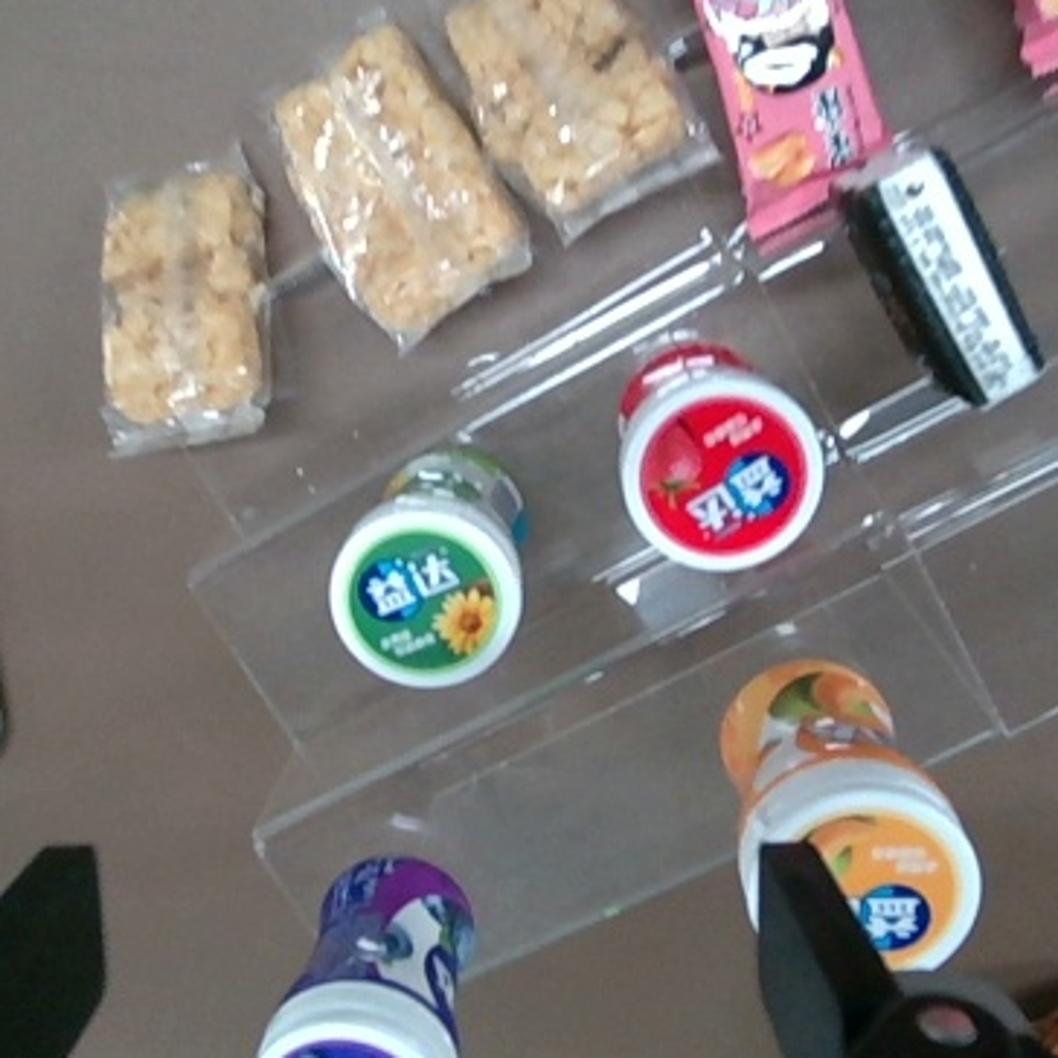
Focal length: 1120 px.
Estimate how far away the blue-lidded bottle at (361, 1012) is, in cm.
30.5
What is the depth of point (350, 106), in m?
0.43
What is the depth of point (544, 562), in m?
0.49
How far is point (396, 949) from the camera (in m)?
0.32
